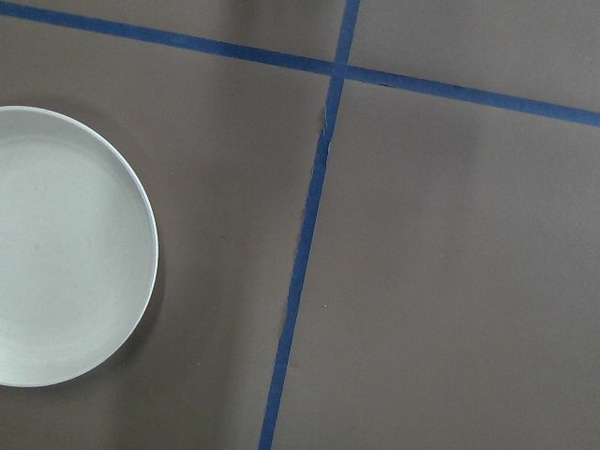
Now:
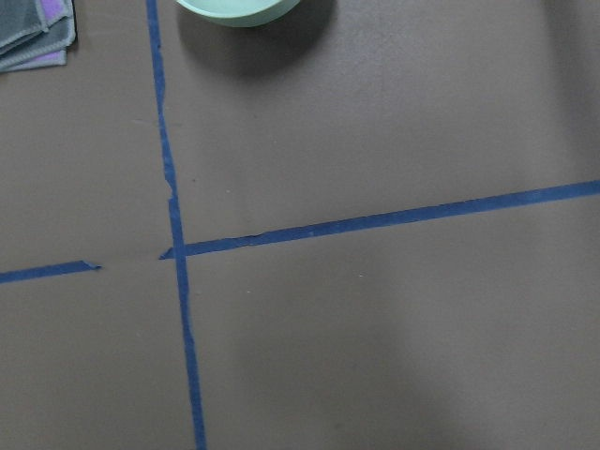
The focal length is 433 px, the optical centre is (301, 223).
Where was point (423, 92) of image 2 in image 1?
out of view
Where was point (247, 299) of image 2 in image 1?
out of view
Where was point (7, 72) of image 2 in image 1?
out of view
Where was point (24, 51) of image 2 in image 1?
out of view
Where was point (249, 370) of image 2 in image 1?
out of view
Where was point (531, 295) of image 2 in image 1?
[147, 134]
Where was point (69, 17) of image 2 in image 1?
out of view
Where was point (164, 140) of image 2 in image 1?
out of view
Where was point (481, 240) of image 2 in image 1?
[121, 67]
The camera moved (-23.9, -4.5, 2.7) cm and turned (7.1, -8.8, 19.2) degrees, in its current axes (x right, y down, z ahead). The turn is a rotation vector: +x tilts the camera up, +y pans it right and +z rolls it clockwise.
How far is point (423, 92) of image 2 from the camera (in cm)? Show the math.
Match in image 1: out of view, so can't triangulate
Depth ≈ 33.0 cm
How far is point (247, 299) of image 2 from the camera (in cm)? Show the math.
Match in image 1: out of view, so can't triangulate
Depth ≈ 35.1 cm
